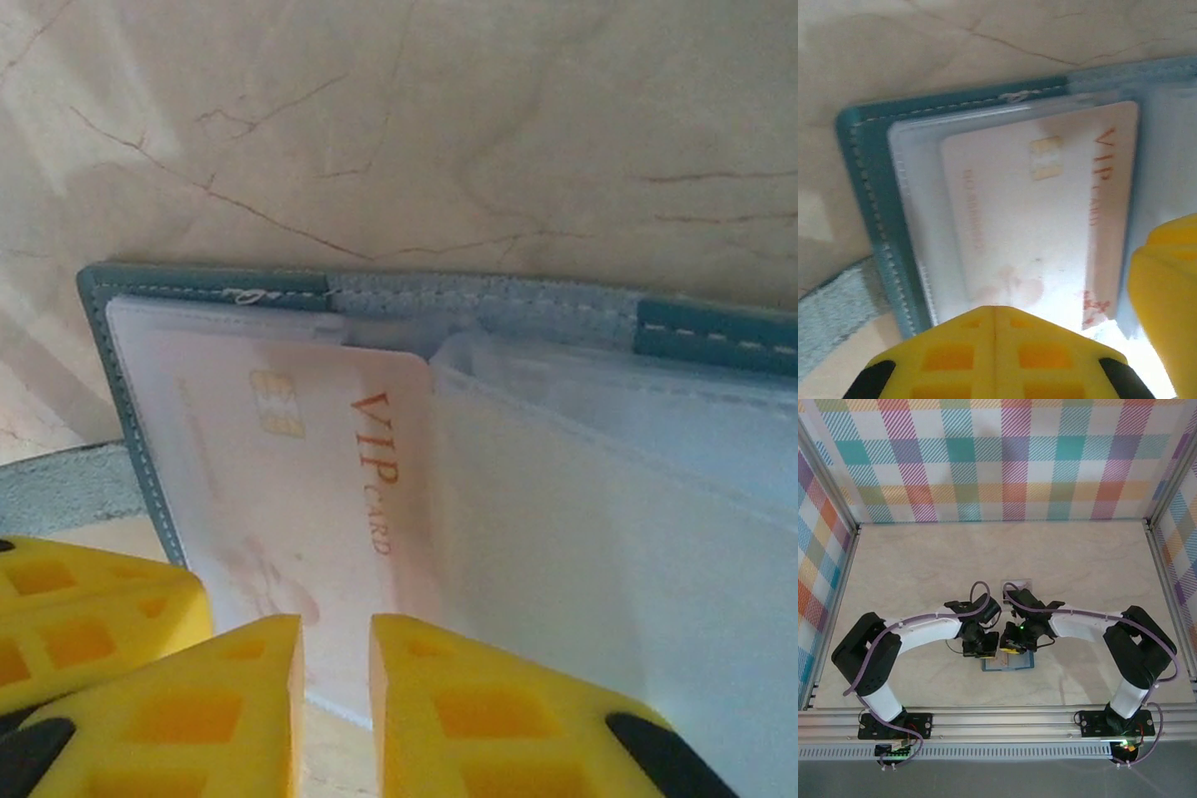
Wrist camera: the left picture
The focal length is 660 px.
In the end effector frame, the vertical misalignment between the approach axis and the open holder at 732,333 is 49 mm up.
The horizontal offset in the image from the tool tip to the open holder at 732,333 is 41 mm right.
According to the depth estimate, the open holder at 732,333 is 68 mm from the camera.
